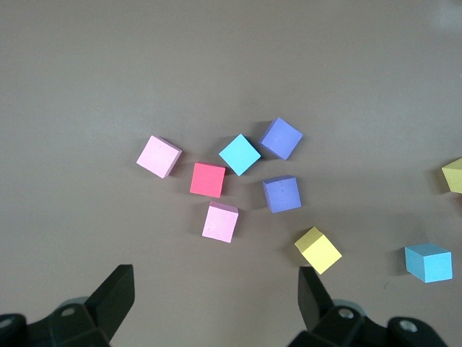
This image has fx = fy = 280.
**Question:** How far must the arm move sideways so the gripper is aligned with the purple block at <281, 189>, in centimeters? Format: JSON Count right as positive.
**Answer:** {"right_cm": 10.7}

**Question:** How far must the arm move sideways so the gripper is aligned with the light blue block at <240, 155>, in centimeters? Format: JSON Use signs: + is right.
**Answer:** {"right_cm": 2.3}

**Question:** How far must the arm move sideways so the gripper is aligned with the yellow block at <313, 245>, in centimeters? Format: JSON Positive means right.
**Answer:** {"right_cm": 17.4}

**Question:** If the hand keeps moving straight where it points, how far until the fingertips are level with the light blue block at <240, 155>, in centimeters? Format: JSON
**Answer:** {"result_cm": 39.3}

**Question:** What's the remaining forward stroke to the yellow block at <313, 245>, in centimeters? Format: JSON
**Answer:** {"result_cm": 39.9}

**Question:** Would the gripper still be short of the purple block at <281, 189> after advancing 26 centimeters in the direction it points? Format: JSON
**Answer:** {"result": true}

